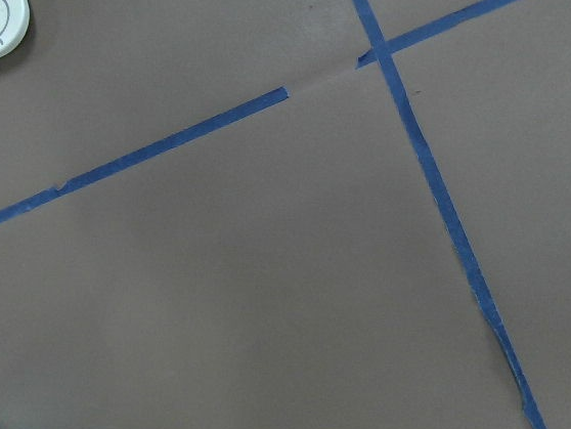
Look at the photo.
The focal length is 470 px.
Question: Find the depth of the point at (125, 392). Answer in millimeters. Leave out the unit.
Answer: 347

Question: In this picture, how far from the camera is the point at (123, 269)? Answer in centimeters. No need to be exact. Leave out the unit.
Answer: 35

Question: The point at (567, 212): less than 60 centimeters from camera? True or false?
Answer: true

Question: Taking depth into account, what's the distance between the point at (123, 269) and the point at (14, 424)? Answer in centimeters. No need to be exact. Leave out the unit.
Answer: 15

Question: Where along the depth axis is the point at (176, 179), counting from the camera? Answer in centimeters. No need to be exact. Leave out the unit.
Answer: 35

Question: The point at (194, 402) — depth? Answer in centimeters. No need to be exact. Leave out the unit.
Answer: 34

